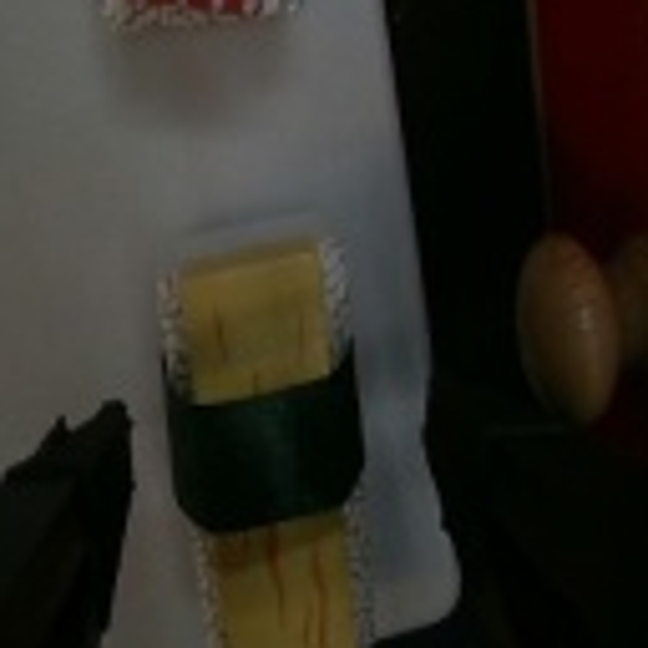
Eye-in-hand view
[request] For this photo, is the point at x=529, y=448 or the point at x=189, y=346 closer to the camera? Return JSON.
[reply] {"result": "point at x=529, y=448"}
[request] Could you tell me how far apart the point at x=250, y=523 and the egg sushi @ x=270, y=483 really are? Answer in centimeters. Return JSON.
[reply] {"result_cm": 0.7}
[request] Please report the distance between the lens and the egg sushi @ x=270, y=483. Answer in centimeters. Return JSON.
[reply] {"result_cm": 14.6}
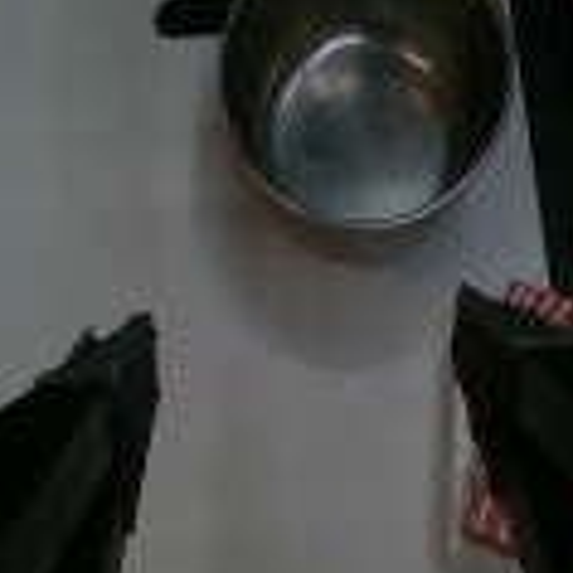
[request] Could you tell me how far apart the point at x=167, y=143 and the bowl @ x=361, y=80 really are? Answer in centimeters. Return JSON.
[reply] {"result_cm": 9.5}
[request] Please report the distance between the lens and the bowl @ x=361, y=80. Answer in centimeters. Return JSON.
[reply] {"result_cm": 36.1}
